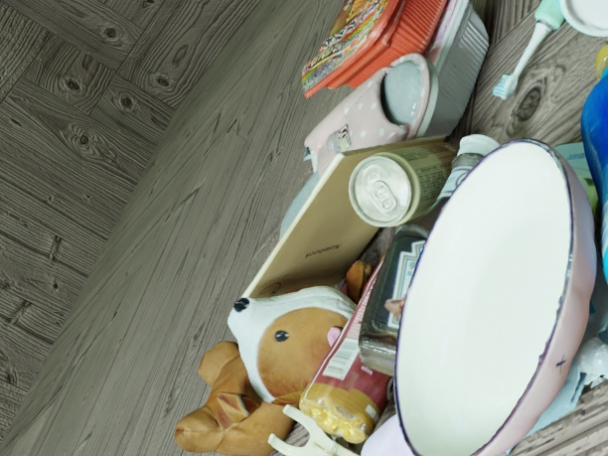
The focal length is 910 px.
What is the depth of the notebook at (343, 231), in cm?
81.6
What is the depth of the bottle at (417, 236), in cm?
66.2
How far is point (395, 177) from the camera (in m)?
0.712
